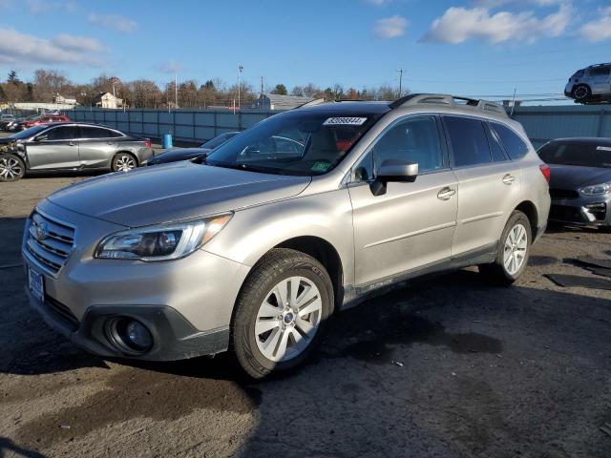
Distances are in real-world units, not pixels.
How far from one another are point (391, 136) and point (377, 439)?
224 cm

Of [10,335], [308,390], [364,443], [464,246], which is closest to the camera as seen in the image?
[364,443]

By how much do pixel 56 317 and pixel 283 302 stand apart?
133cm

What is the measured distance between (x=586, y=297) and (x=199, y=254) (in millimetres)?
4201

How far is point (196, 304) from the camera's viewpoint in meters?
2.79

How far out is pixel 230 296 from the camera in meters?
2.91

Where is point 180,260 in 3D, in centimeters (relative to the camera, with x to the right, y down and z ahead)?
(-67, 17, 275)

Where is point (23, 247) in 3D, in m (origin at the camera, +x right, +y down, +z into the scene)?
(-1.92, 0.13, 3.50)

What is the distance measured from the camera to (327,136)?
4000mm

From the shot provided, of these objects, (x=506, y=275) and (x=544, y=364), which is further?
(x=506, y=275)

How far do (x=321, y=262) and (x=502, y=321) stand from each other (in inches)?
75.4

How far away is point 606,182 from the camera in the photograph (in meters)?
7.81

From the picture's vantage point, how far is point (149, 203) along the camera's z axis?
3.02 metres

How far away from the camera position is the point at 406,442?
2.71 metres

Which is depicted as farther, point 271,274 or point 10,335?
point 10,335

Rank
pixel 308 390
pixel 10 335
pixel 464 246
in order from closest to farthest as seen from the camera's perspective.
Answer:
pixel 308 390 → pixel 10 335 → pixel 464 246

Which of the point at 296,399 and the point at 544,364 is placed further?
the point at 544,364

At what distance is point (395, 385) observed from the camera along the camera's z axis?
10.9ft

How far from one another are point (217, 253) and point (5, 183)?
39.5 ft

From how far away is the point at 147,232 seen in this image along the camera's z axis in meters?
2.79

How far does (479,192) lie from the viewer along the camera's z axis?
15.3ft

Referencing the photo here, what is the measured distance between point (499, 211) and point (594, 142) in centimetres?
537

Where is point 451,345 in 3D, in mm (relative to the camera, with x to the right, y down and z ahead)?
(1121, 900, 3953)
